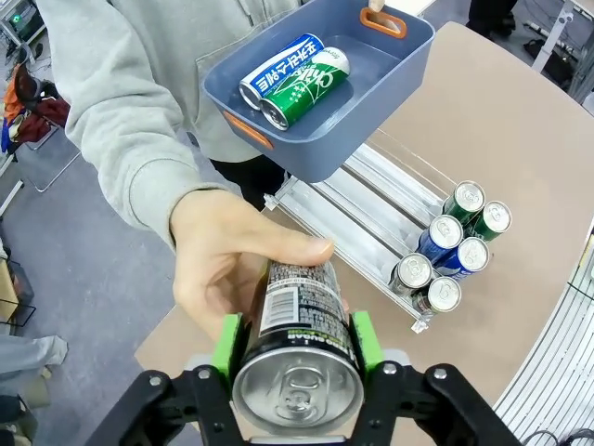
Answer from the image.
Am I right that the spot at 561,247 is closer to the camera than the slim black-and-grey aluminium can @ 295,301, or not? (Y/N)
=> N
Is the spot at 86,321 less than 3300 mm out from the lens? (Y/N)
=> Y
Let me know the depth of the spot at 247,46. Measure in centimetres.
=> 39.2 cm
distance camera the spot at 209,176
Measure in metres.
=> 1.738 m
